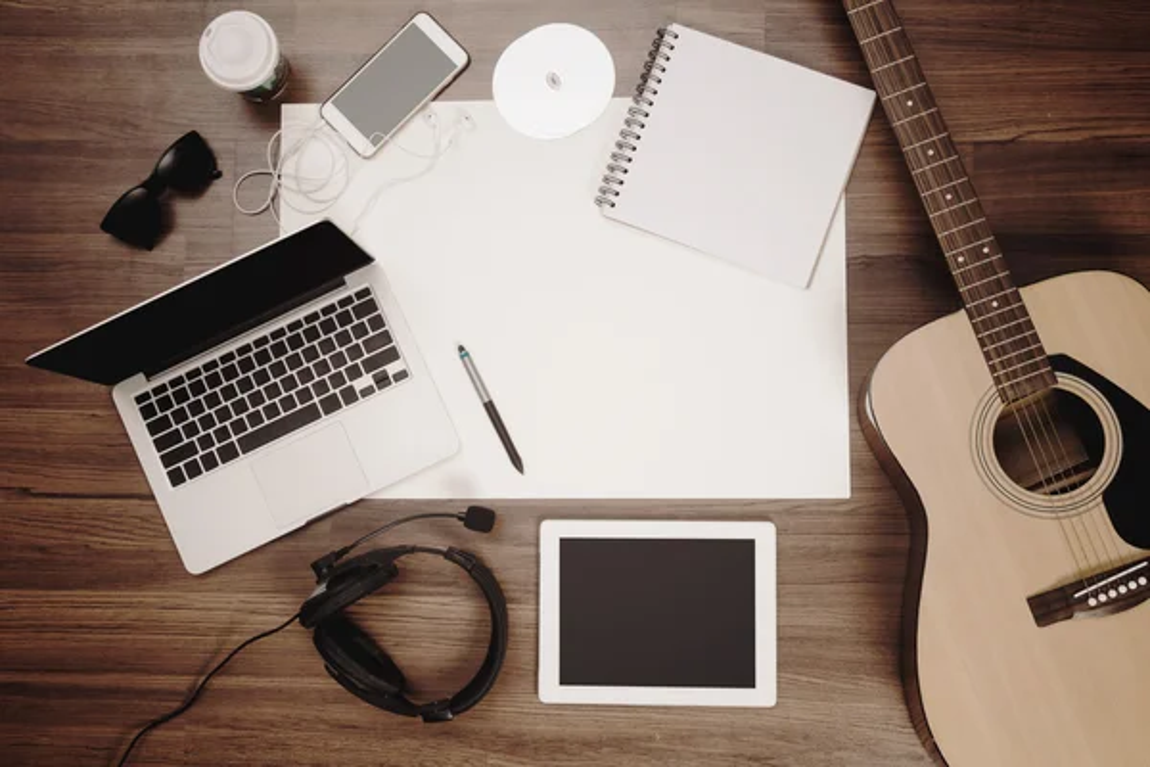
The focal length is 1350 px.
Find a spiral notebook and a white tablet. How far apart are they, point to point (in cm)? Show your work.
Spiral notebook: pixel (735, 154), depth ≈ 133.9 cm
White tablet: pixel (656, 612), depth ≈ 131.6 cm
Offset in the image plane ≈ 45.8 cm
Depth offset = 133.9 − 131.6 = 2.3 cm
Straight-line distance = √(offset in the image plane² + depth offset²) = √(45.8² + 2.3²) = 45.9 cm
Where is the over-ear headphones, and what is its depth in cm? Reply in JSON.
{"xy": [368, 654], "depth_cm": 133.0}
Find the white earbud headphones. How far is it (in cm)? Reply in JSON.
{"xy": [336, 167], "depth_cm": 136.2}
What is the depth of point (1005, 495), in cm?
125.8
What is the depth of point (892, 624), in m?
1.32
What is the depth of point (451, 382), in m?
1.34
